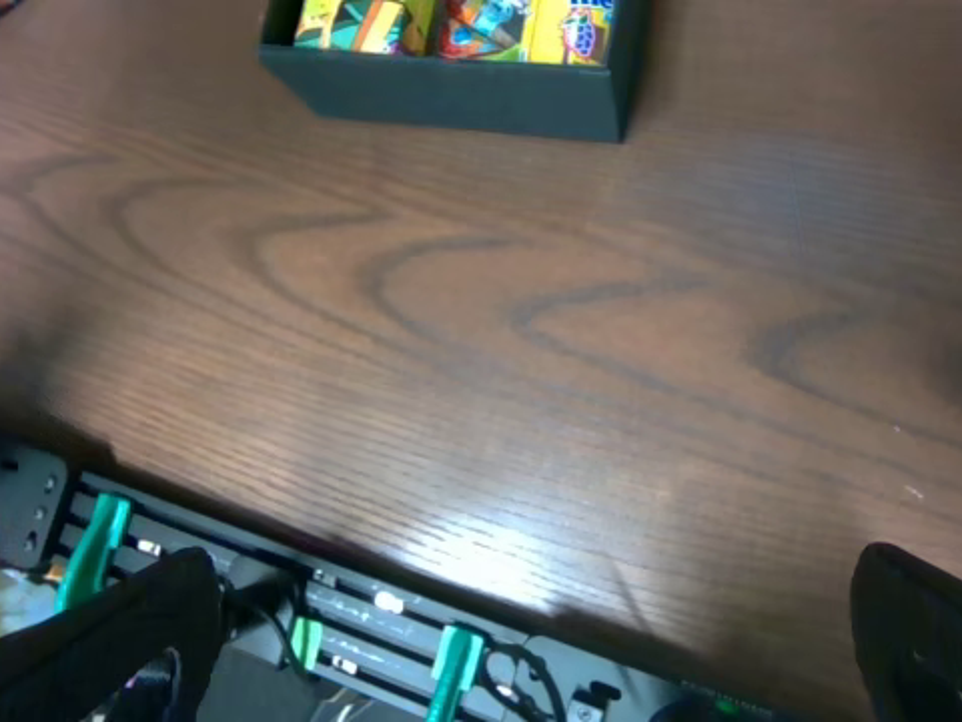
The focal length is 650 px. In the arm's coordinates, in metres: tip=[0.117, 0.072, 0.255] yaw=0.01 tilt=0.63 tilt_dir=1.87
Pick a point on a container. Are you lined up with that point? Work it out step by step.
Container: pixel (451, 85)
Going straight down, the gripper lands at: (628, 503)
Offset right in the image ≈ -0.087 m
Offset up in the image ≈ 0.223 m
Image right, in the arm's axes = (cos(yaw), sin(yaw)) = (cos(0.01), sin(0.01)) = (1.000, 0.010)
Image up, in the arm's axes = (-sin(yaw), cos(yaw)) = (-0.010, 1.000)
Move = offset right · image right + offset up · image up = -0.087 · (1.000, 0.010) + 0.223 · (-0.010, 1.000) = (-0.089, 0.222) m
New position = tip + move = (0.117, 0.072) + (-0.089, 0.222) = (0.028, 0.294) m
Length of the move = √((-0.089)² + 0.222²) = 0.239 m
Lined up (within 0.02 m)? 0.239 ≥ 0.02, so no
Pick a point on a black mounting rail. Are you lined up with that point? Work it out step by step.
Black mounting rail: pixel (371, 642)
Going straight down, the gripper lands at: (628, 503)
Offset right in the image ≈ -0.141 m
Offset up in the image ≈ -0.077 m
Image right, in the arm's axes = (cos(yaw), sin(yaw)) = (cos(0.01), sin(0.01)) = (1.000, 0.010)
Image up, in the arm's axes = (-sin(yaw), cos(yaw)) = (-0.010, 1.000)
Move = offset right · image right + offset up · image up = -0.141 · (1.000, 0.010) + (-0.077) · (-0.010, 1.000) = (-0.140, -0.078) m
New position = tip + move = (0.117, 0.072) + (-0.140, -0.078) = (-0.023, -0.006) m
Length of the move = √((-0.140)² + (-0.078)²) = 0.160 m
Lined up (within 0.02 m)? 0.160 ≥ 0.02, so no
